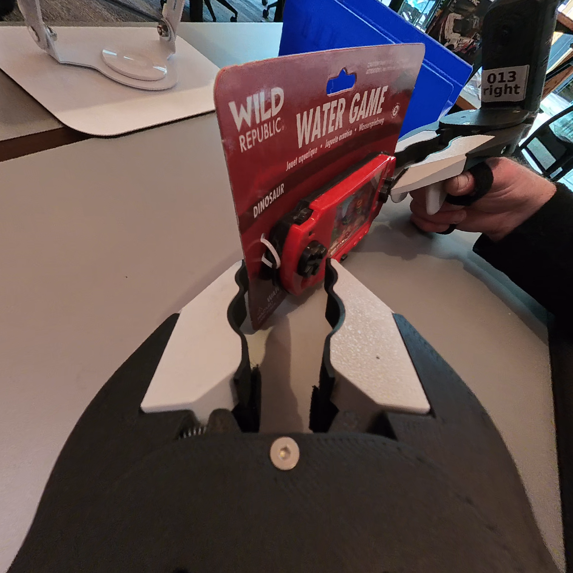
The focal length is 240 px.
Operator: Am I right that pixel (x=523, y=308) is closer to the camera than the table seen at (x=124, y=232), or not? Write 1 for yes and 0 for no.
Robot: 0
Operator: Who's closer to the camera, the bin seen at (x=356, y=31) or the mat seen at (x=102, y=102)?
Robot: mat
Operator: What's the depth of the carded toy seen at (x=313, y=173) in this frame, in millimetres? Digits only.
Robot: 140
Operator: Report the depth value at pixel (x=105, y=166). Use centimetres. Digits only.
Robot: 20.4
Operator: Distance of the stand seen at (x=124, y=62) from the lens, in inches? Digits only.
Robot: 10.2
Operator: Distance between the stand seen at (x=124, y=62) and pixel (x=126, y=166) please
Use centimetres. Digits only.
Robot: 15.0
